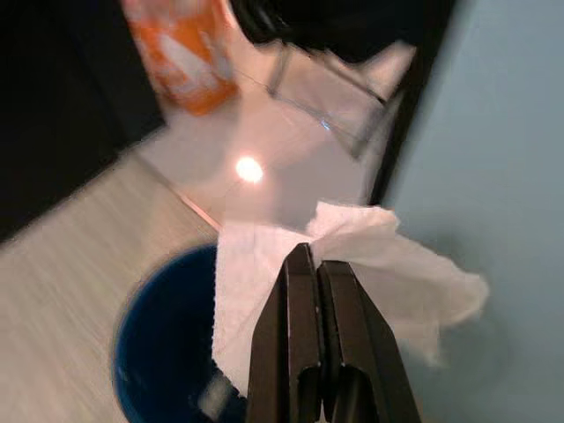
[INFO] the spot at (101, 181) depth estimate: 99.7 cm
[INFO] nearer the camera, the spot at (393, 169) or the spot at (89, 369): the spot at (393, 169)
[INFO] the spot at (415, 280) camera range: 11.9 cm
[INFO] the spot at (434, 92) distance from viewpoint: 21.7 cm
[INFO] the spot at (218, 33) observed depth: 100.4 cm
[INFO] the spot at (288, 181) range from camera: 96.5 cm
